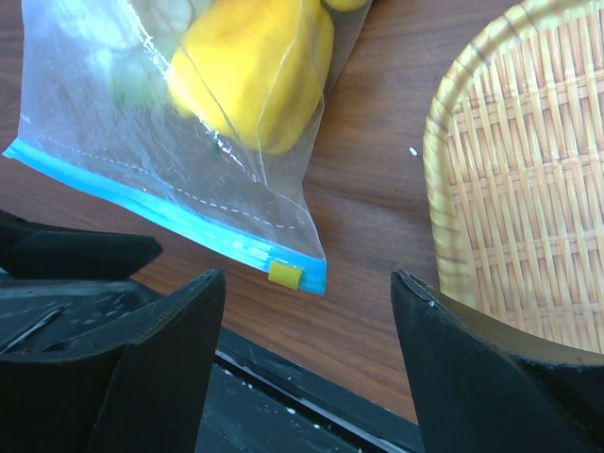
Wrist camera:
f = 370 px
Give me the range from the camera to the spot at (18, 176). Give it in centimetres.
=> 49.2 cm
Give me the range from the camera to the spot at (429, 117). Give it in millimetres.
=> 172 mm
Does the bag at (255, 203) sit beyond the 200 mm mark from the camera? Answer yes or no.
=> no
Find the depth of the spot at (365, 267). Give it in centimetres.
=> 23.0 cm
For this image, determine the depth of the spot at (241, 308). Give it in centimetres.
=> 29.6 cm
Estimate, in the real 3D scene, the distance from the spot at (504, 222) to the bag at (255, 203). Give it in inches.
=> 4.5 in
